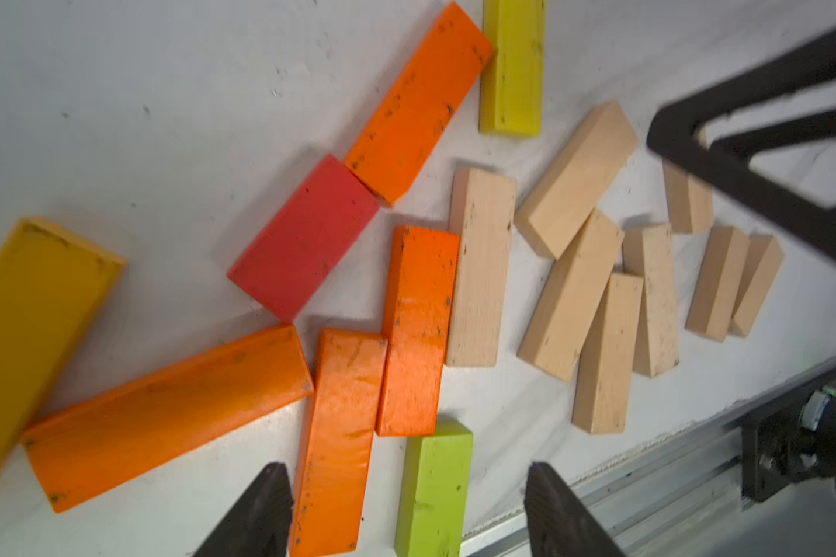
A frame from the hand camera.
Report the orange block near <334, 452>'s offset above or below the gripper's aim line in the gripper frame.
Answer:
2.1 in down
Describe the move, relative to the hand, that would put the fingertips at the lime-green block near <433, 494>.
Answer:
0.7 in to the right; 3.6 in down; 2.2 in forward
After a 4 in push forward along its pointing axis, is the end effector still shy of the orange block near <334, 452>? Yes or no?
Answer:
no
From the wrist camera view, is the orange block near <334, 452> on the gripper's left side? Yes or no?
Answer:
yes
